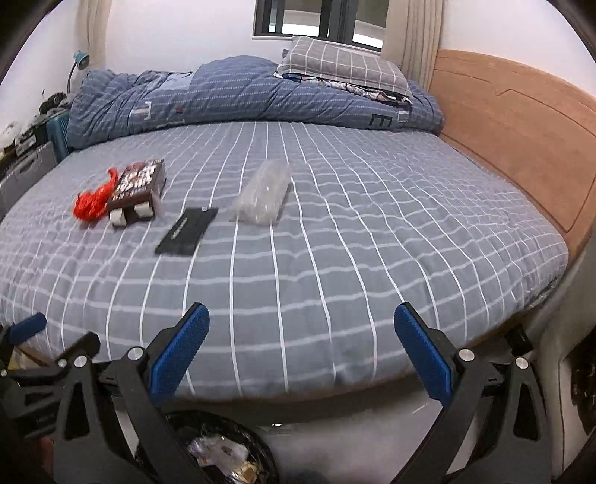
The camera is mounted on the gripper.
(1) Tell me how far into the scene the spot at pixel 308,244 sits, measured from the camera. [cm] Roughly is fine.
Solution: 29 centimetres.
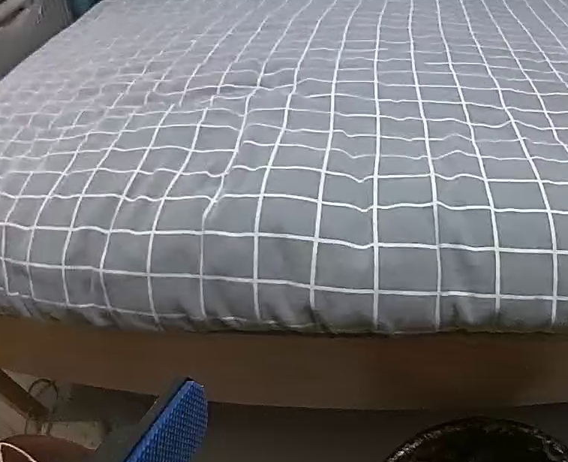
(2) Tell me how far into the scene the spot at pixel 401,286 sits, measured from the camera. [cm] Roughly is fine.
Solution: 34 centimetres.
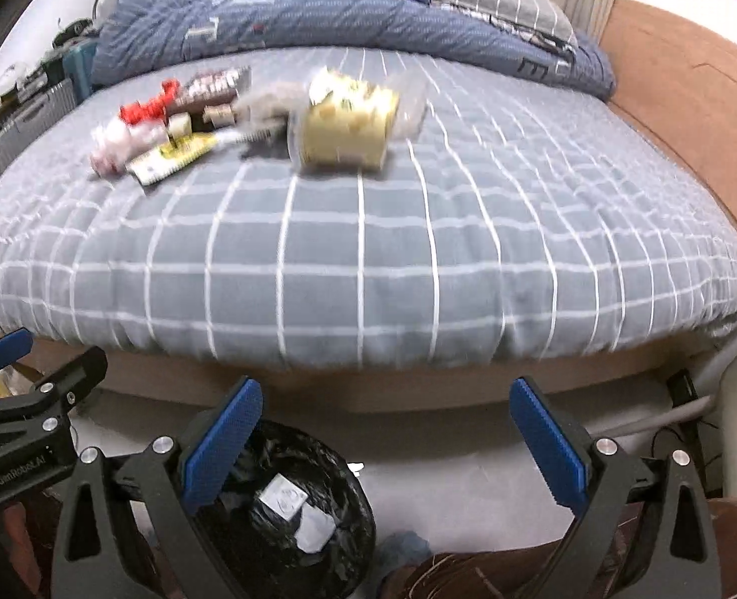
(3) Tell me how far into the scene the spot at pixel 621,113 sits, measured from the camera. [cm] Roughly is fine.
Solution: 74 centimetres.
